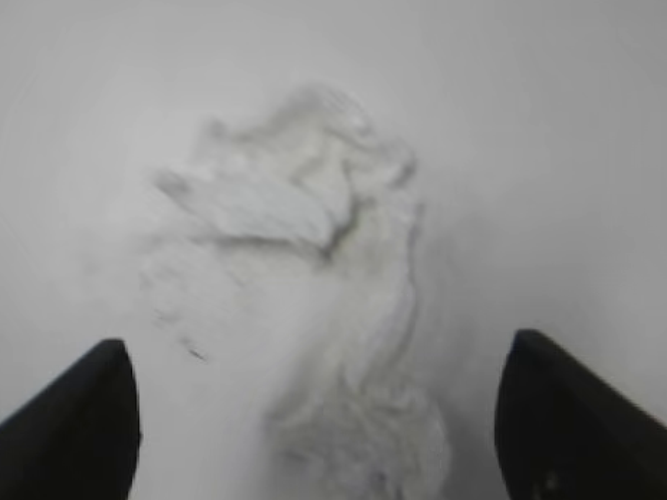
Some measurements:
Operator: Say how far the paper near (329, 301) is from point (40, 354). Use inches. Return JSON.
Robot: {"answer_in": 3.8}
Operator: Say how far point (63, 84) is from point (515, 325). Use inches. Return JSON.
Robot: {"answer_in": 6.8}
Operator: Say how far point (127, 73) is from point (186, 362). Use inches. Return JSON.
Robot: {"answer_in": 3.9}
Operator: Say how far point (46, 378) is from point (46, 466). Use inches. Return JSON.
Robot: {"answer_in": 6.4}
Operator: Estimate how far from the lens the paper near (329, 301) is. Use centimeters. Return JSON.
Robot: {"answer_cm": 23.9}
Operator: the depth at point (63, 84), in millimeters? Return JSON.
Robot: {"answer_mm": 238}
